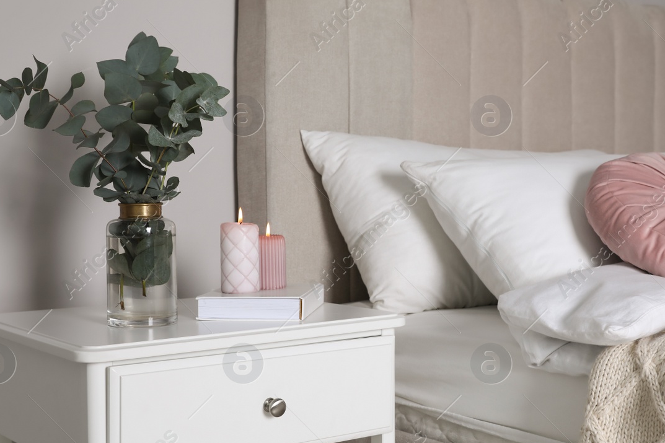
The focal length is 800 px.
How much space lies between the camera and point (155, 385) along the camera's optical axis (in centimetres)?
102

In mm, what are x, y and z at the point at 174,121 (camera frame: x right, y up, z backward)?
(-224, 142, -1148)

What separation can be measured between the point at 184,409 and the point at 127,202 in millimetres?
314

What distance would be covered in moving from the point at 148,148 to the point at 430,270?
1.99 feet

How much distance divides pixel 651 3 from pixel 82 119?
1.87 meters

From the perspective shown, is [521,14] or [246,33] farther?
[521,14]

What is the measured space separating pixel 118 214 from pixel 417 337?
608 mm

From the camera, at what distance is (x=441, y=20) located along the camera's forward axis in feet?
5.95

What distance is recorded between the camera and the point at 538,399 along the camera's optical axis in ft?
3.83

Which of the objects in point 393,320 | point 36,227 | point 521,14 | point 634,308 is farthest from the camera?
point 521,14

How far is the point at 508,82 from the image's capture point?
1.94 m

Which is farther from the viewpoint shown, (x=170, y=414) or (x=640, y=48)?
(x=640, y=48)

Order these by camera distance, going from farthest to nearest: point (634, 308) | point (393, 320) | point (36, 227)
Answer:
point (36, 227)
point (393, 320)
point (634, 308)

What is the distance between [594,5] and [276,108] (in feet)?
3.35

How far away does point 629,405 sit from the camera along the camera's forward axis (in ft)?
3.24

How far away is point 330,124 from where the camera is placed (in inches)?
65.9

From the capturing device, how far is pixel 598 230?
131 cm

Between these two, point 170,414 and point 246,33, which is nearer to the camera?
point 170,414

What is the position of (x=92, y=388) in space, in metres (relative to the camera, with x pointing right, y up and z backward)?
(-0.29, -0.20, -0.98)

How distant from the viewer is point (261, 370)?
3.62ft

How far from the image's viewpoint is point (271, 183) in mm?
1588

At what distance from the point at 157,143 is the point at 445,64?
2.89ft

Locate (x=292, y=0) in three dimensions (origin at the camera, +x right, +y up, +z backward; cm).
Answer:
(-8, 44, -161)
